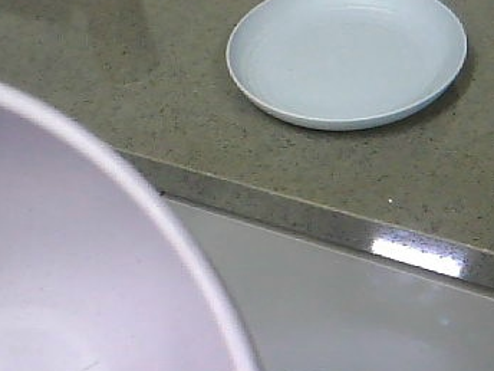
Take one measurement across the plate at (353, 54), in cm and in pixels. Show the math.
Actual span: about 21.8 cm
Opposite edges: (227, 54), (464, 54)
Span in the image = 464 - 227 = 237 px
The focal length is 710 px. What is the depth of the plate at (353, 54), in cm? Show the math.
Distance = focal length * actual span / span in the image = 710 * 21.8 / 237 = 65.3 cm
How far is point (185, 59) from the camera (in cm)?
71.7
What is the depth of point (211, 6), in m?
0.777
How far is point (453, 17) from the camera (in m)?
0.671
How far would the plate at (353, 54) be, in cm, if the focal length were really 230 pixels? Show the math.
Distance = focal length * actual span / span in the image = 230 * 21.8 / 237 = 21.2 cm
